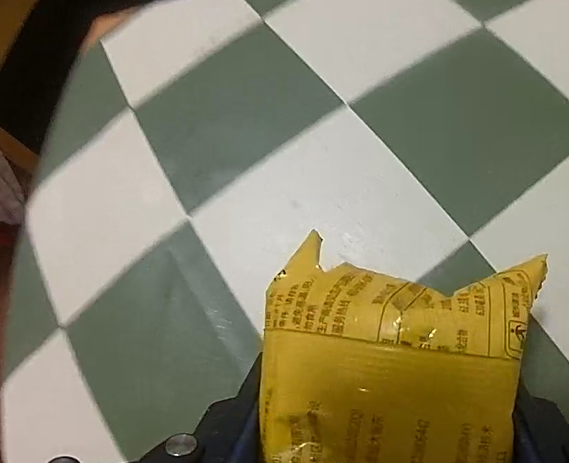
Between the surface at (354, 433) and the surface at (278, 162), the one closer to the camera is the surface at (354, 433).
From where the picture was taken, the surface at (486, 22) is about 16.7 cm away.
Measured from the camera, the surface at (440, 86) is 16.1 cm away.
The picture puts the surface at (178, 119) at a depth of 18.8 cm.
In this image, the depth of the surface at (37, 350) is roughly 17.1 cm.
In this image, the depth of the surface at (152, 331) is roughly 15.8 cm.
